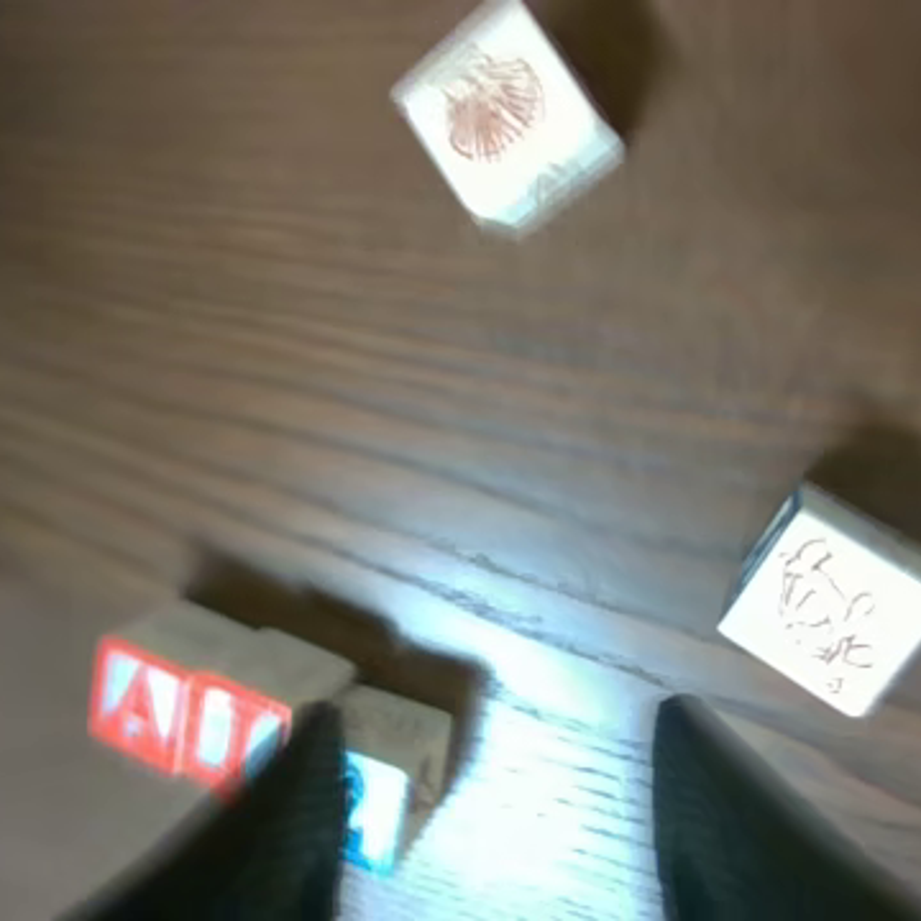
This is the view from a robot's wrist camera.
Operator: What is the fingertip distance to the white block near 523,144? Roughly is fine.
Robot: Roughly 4 inches.
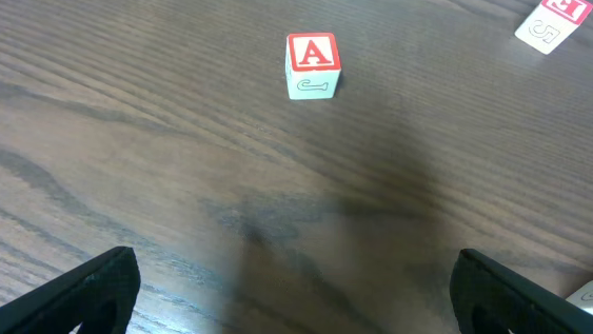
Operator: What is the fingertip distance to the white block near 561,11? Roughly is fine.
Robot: Roughly 11 inches.
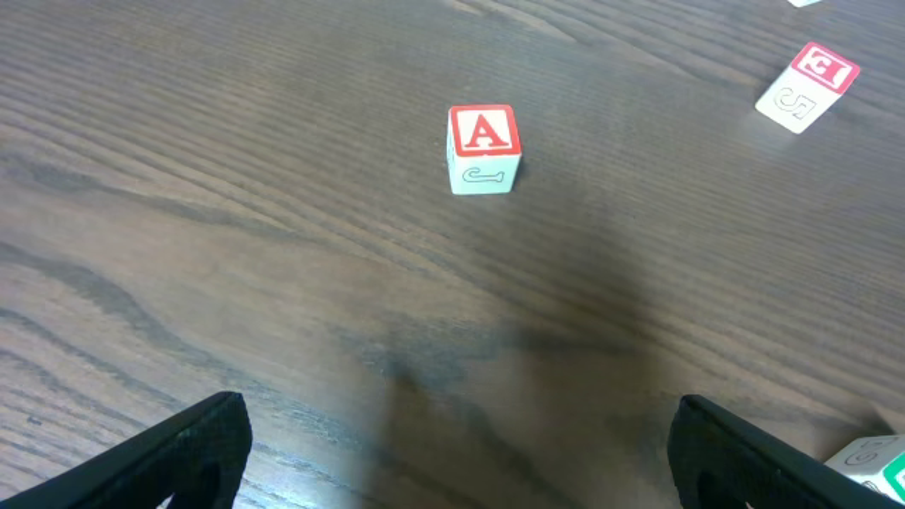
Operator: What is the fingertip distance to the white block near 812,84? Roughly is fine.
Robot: Roughly 11 inches.
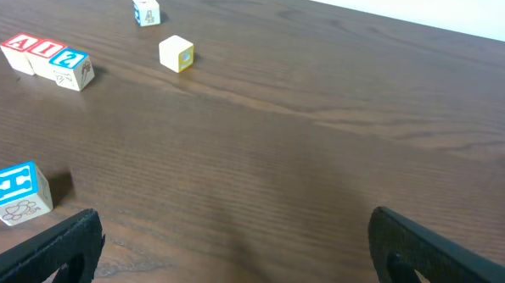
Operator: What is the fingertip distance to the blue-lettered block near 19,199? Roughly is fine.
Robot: Roughly 7 inches.
